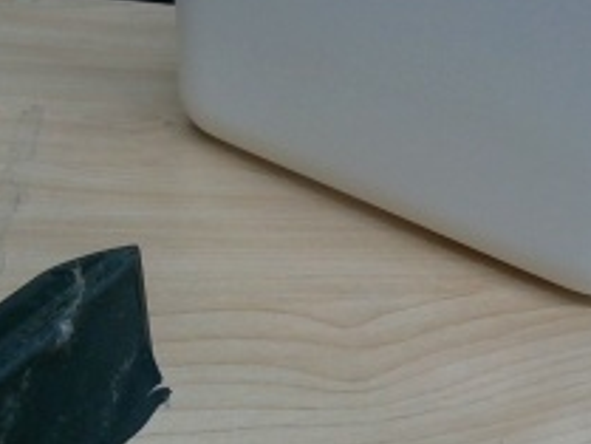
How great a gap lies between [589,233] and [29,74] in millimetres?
303

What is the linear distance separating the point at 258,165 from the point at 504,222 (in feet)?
0.409

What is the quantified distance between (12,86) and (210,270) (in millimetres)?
181

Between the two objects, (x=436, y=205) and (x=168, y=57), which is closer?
(x=436, y=205)

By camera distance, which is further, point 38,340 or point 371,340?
point 371,340

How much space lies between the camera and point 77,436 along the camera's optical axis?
2.98 inches

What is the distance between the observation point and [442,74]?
22.6cm

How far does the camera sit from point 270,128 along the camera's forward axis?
0.284 metres

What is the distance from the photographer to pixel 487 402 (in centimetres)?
19.3

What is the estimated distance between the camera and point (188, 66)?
297 millimetres

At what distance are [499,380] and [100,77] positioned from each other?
27.9 centimetres

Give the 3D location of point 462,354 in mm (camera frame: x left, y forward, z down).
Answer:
(-59, 210, 47)

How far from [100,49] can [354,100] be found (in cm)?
21.8

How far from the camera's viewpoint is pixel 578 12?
0.625 ft

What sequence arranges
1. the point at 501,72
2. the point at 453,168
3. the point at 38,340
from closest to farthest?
the point at 38,340 < the point at 501,72 < the point at 453,168

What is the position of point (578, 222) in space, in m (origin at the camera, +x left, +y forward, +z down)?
(-0.107, 0.220, 0.000)

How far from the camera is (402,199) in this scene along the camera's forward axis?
0.261m

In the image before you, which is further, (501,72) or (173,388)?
(501,72)

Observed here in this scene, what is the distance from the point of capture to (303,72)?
0.853 feet

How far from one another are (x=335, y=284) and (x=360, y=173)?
0.055 metres

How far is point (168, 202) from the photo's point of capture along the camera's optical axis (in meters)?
0.272

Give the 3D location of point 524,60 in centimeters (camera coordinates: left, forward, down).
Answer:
(-7.9, 20.6, -5.6)

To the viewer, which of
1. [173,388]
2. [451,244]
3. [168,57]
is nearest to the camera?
[173,388]
